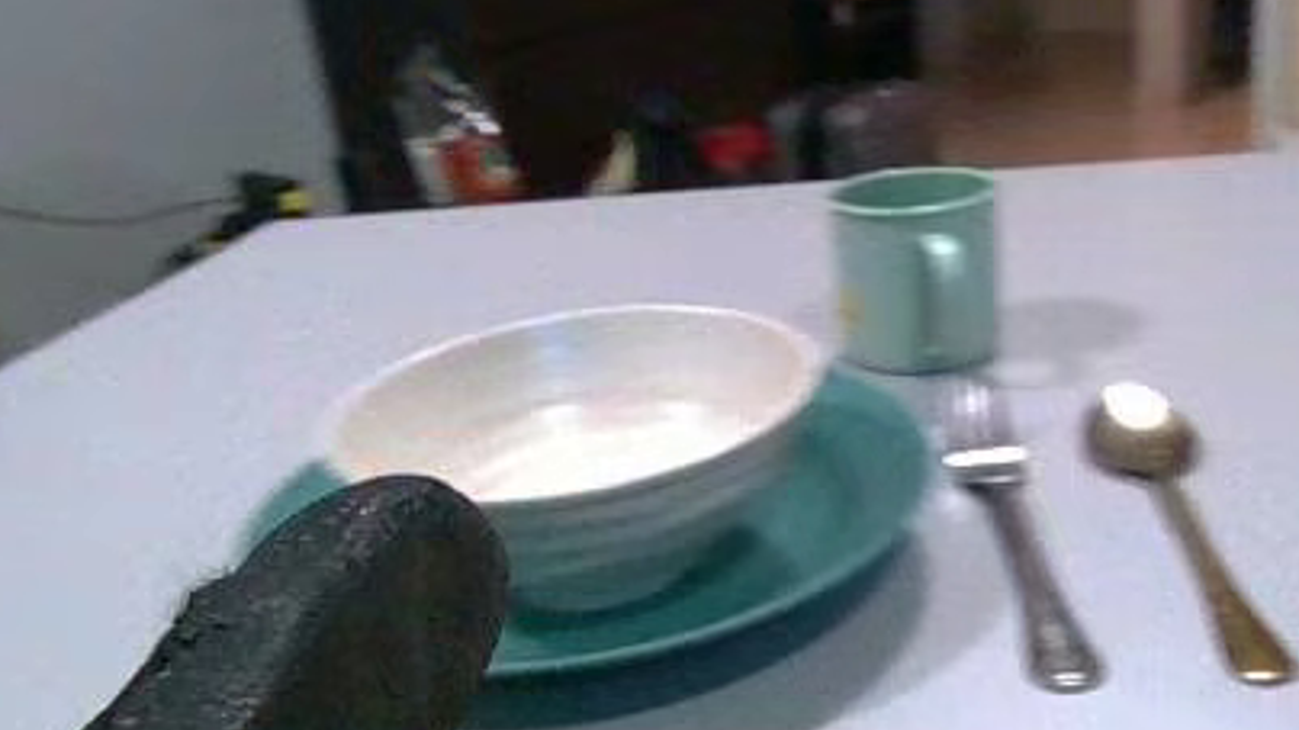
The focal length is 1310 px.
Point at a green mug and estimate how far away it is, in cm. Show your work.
Position in the image: (911, 229)
Endpoints: (840, 274), (995, 266)
Span in the image = √((995 - 840)² + (274 - 266)²) = 155 px
Real span ≈ 7.0 cm
Depth = focal length · real span / span in the image = 1310 · 7.0 / 155 = 59.2 cm
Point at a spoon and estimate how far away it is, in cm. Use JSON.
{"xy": [1143, 438], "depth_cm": 48.0}
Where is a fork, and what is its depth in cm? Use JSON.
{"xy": [985, 455], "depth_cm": 50.3}
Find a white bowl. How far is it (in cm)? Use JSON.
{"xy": [612, 435], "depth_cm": 46.0}
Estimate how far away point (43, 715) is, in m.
0.408
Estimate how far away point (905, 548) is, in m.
0.449
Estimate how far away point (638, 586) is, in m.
0.396
